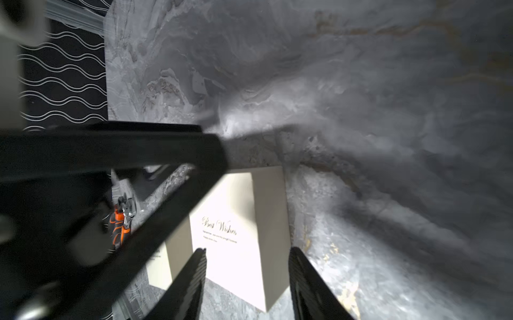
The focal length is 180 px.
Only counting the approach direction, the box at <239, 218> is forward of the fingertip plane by 2.6 cm.
